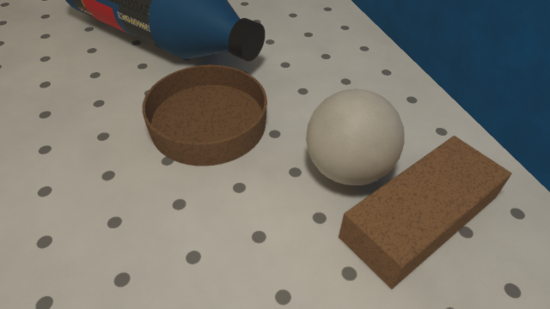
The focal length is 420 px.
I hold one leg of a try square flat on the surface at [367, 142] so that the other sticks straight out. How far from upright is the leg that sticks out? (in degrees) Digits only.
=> 50
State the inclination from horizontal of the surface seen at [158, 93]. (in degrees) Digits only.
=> 88
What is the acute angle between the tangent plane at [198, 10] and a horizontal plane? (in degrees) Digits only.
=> 45
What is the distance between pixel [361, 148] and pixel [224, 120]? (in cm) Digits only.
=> 11
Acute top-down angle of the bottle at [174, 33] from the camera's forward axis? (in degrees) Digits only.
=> 56
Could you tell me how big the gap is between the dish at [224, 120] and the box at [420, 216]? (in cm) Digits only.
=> 9
